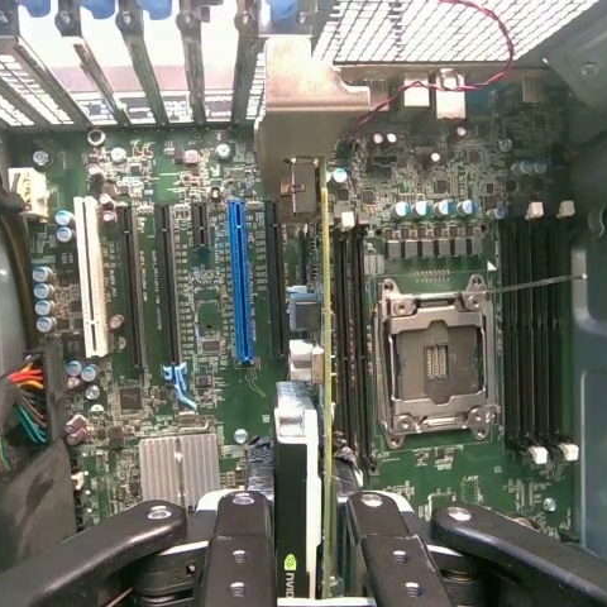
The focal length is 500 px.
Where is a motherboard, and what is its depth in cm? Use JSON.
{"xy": [176, 287], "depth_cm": 28.5}
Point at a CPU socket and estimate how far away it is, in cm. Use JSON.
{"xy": [434, 335], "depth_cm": 30.0}
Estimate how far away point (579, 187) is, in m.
0.297
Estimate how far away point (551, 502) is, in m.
0.317
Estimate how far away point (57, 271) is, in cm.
27.6
